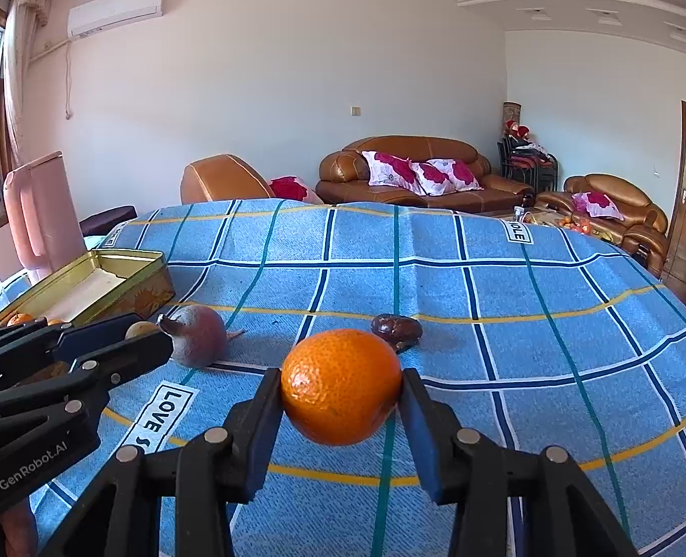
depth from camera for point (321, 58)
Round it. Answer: approx. 7 feet
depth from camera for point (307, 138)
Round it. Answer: approx. 8 feet
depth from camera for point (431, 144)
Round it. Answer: approx. 9 feet
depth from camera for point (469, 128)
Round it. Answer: approx. 11 feet
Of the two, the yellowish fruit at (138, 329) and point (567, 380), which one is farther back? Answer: point (567, 380)
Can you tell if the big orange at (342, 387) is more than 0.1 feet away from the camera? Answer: yes
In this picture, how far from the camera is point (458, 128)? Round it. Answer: approx. 10 feet
